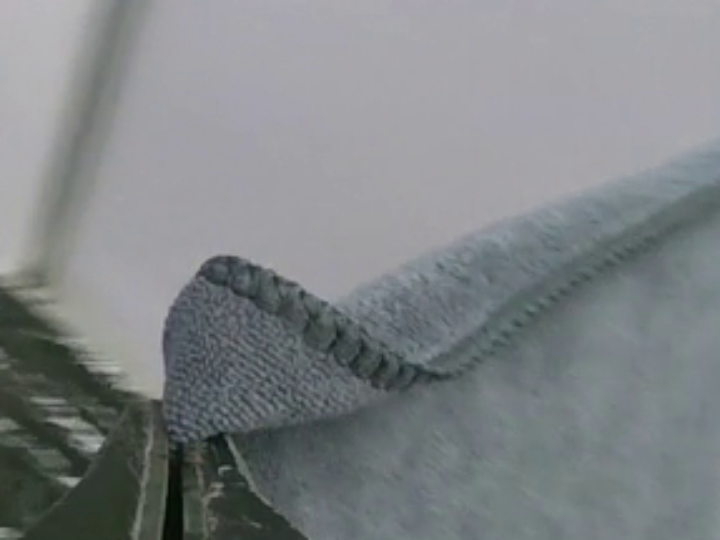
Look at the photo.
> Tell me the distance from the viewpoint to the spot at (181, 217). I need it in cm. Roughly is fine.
102 cm.
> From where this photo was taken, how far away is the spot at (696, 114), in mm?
775 mm.
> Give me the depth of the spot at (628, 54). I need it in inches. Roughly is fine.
31 in.
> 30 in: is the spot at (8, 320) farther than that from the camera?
Yep.
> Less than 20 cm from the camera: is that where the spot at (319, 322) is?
Yep.
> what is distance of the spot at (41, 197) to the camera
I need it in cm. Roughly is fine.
107 cm.
